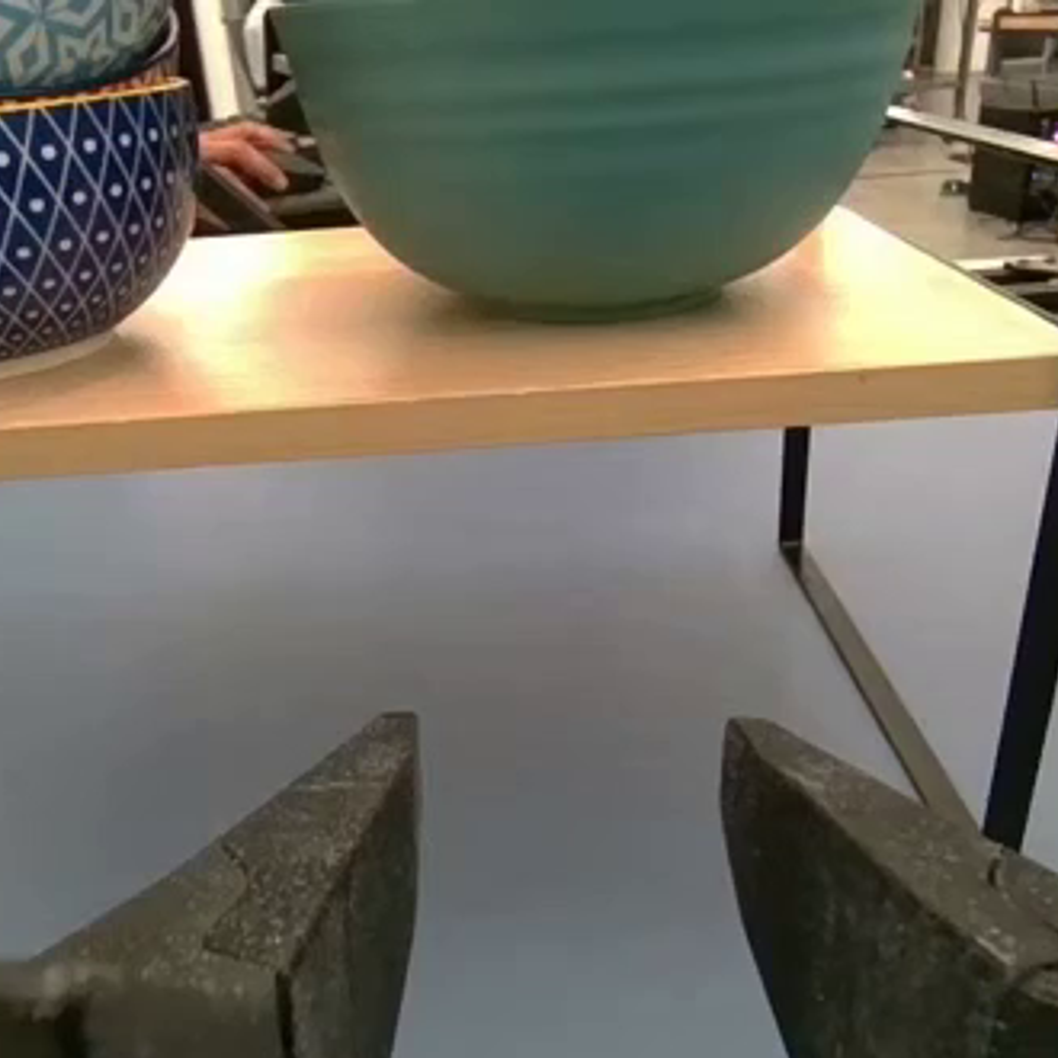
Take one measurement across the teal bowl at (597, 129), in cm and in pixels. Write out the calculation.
Physical size ≈ 12.8 cm
Edges: (328, 160), (864, 160)
Size in pixels = 864 - 328 = 536 px
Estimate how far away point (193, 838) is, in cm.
34.0
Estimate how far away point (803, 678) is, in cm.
39.7
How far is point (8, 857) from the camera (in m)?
0.336
